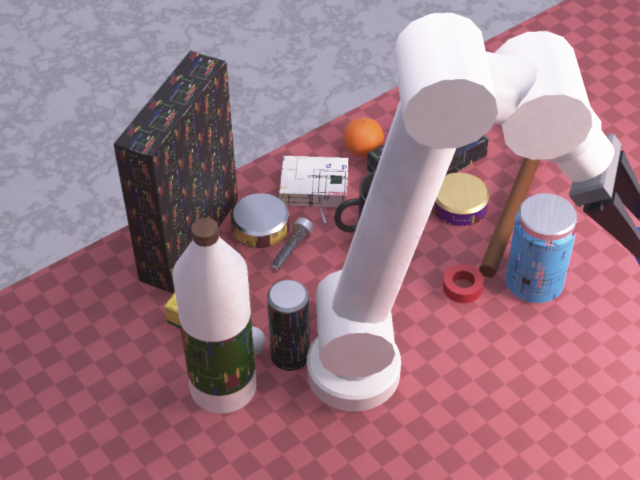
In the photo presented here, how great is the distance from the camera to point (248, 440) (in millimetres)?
1523

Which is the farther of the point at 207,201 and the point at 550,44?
the point at 207,201

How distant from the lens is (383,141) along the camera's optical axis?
1.887 m

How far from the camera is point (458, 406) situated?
5.101 feet

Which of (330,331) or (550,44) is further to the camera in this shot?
(330,331)

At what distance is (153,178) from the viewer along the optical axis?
4.958ft

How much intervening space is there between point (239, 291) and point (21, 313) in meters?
0.422

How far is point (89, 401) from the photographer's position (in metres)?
1.564

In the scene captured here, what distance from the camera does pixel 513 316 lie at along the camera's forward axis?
5.423ft

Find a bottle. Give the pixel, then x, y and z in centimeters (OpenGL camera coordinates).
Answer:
(215,321), at (-12.3, -9.6, -140.5)

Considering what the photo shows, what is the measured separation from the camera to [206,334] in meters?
1.424

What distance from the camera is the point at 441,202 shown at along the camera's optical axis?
1750 millimetres

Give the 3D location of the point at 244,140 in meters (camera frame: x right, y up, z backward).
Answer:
(-0.193, 0.254, -3.048)

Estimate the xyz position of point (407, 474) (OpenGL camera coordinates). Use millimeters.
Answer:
(109, -293, -1488)

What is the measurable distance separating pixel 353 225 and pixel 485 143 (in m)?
0.265

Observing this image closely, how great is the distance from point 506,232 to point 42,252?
1416mm

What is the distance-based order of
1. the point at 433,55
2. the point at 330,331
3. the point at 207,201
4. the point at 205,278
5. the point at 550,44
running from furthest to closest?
the point at 207,201, the point at 330,331, the point at 205,278, the point at 550,44, the point at 433,55

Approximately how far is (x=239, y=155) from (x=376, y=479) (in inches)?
64.35
